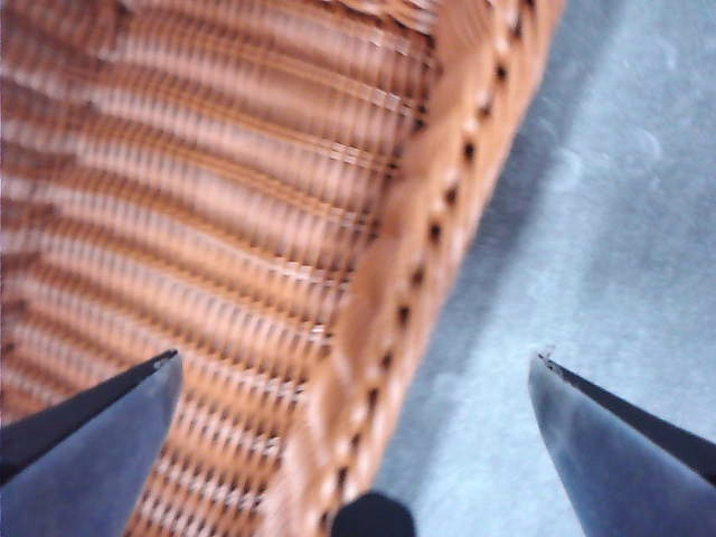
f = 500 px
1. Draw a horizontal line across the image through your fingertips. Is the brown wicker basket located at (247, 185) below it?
Nope.
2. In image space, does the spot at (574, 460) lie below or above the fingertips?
Below.
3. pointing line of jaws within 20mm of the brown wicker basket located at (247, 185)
Nope.
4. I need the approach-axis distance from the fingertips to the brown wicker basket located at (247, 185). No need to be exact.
3in.
